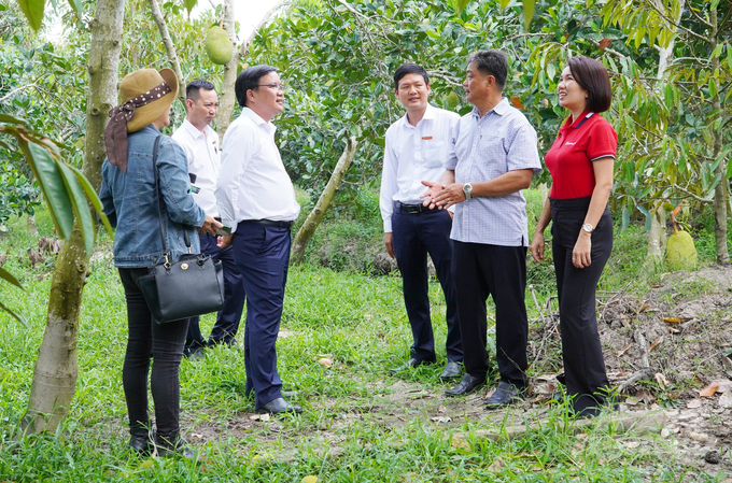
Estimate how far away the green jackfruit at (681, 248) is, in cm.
531.2
